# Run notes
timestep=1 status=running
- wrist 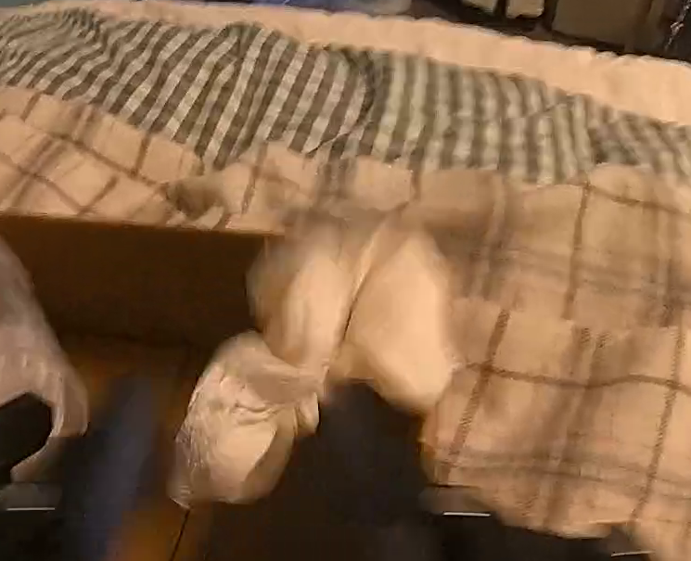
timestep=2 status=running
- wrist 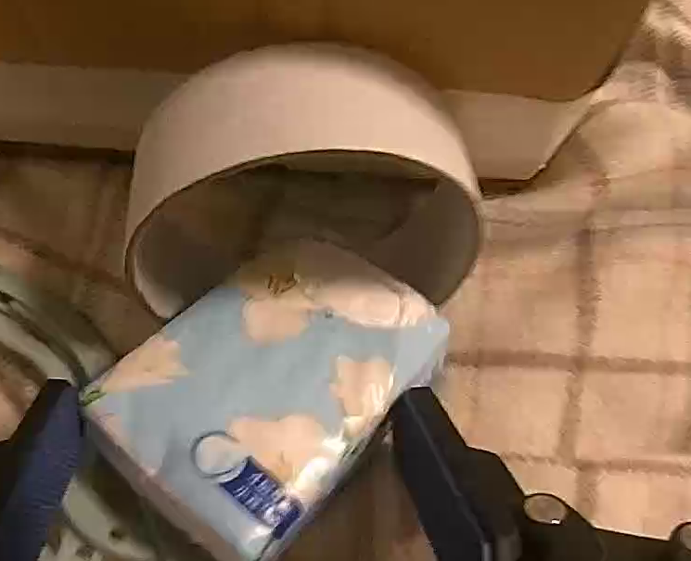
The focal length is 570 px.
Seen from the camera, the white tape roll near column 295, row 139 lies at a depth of 93 mm.
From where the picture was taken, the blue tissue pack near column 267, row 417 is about 108 mm away.
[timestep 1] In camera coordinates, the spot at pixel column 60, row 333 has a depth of 295 mm.
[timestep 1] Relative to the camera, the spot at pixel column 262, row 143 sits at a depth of 365 mm.
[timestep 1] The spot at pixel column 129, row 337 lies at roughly 284 mm from the camera.
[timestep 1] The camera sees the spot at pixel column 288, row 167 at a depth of 352 mm.
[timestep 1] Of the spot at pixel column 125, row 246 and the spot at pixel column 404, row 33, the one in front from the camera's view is the spot at pixel column 125, row 246.
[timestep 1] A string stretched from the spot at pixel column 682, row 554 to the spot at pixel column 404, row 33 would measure 551 mm.
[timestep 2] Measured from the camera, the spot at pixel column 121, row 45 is 109 mm away.
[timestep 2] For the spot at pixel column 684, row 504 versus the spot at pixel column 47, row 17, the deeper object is the spot at pixel column 684, row 504.
